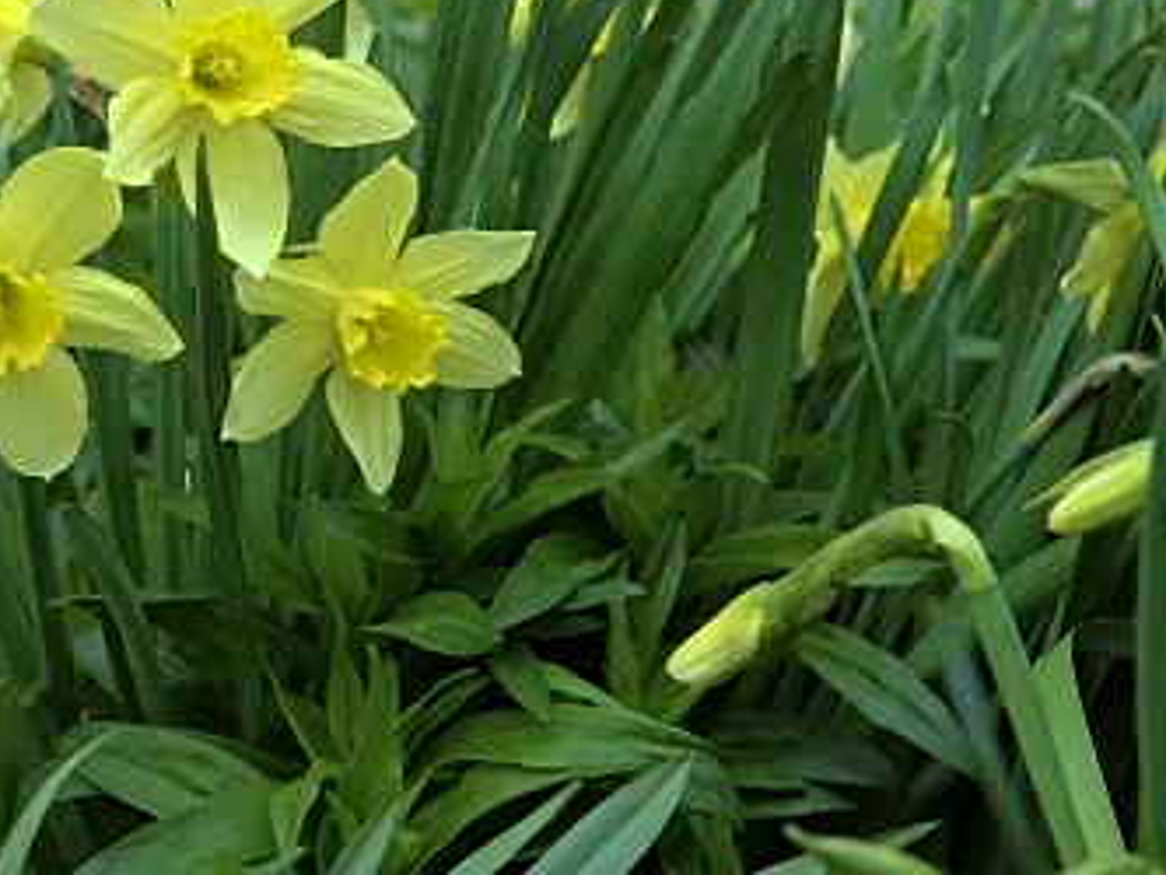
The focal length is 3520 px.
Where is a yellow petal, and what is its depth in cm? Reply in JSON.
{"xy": [246, 194], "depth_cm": 84.3}
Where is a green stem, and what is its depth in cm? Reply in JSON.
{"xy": [222, 453], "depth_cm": 88.8}
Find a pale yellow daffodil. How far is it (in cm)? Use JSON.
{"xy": [225, 68], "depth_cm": 83.7}
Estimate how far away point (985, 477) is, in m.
0.96
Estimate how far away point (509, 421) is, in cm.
96.8
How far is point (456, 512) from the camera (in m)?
0.92
